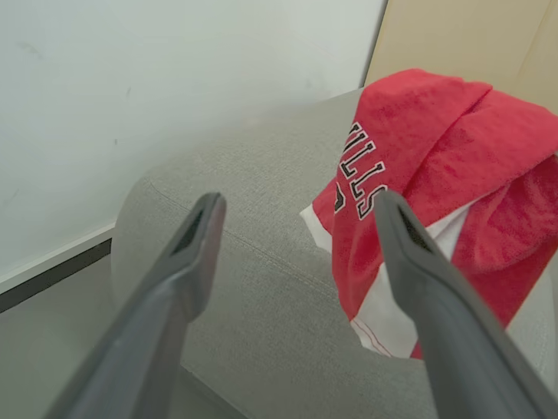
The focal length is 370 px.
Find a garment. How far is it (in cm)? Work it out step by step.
Position in the image: (455, 144)
Endpoints: (337, 167), (541, 271)
Span in the image = sqrt((541 - 337)**2 + (271 - 167)**2) = 229 px
Physical span ~ 11.9 cm
Depth = focal length * physical span / span in the image = 370 * 11.9 / 229 = 19.2 cm
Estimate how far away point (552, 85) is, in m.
1.380
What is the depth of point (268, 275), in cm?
40.3
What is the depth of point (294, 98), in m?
1.240
